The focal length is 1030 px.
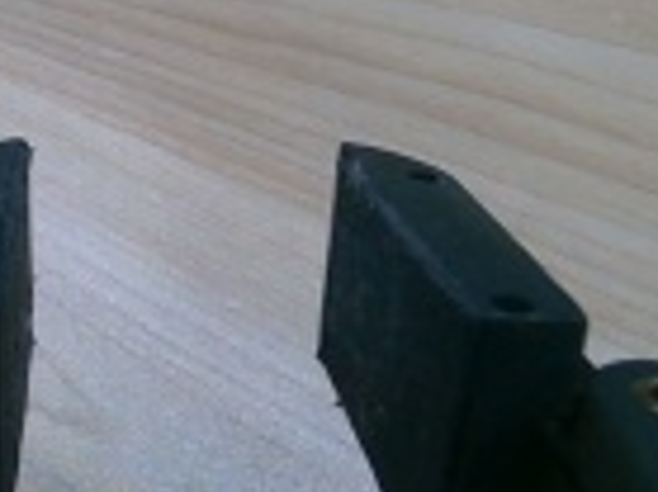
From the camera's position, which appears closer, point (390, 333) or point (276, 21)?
point (390, 333)

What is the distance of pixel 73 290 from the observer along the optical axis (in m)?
0.155

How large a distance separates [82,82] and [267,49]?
0.115 ft

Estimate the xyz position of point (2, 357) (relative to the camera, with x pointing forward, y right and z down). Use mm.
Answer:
(78, -25, 9)

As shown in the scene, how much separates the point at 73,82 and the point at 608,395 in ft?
0.427

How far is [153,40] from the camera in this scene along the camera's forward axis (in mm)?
191

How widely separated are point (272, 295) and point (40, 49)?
0.068 m

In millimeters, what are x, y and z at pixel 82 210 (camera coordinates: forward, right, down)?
(165, -40, -6)

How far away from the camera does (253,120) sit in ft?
0.596

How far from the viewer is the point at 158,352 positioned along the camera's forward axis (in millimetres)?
151

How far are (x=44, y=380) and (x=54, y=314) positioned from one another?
0.038ft

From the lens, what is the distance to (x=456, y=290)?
8.0 cm

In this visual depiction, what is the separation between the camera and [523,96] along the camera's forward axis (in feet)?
0.632

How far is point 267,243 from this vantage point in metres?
0.166

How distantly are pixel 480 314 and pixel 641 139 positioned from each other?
122 mm

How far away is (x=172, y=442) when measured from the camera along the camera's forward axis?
143 millimetres

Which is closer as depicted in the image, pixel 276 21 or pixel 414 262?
pixel 414 262

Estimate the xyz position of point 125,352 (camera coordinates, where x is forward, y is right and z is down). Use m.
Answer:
(0.150, -0.030, 0.016)

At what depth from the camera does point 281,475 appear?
0.143 meters
